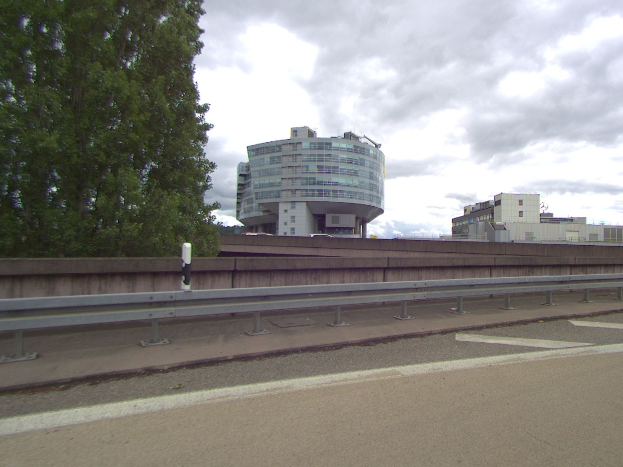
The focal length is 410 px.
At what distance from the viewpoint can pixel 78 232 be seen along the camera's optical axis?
35.6ft

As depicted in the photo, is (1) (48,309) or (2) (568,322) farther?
(2) (568,322)

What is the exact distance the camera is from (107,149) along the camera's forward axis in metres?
11.5

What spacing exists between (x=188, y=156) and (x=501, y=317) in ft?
33.9

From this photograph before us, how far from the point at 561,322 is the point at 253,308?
210 inches

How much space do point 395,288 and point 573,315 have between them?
12.4ft

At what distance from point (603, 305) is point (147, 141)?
12.4 metres

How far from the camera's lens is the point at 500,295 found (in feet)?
27.0

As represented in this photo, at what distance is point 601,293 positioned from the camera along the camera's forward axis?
10120 millimetres

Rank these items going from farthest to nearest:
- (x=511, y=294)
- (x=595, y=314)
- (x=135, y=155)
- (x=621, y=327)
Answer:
1. (x=135, y=155)
2. (x=511, y=294)
3. (x=595, y=314)
4. (x=621, y=327)

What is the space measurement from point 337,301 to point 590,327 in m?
4.35

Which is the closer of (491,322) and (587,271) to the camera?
(491,322)

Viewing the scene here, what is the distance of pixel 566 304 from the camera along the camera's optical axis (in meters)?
8.37

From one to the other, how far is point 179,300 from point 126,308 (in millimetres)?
597

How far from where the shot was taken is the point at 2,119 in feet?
32.6

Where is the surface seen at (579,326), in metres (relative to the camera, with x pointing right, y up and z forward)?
(4.55, -1.52, 6.64)

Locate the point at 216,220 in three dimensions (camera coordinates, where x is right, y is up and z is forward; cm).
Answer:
(-333, 44, 1514)

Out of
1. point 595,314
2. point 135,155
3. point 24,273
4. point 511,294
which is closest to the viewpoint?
point 24,273

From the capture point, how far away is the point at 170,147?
12873 mm

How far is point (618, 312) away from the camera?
310 inches

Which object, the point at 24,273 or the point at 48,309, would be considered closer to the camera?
the point at 48,309

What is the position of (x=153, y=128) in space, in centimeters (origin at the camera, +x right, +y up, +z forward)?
(-443, 285, 1221)

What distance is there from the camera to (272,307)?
583 centimetres
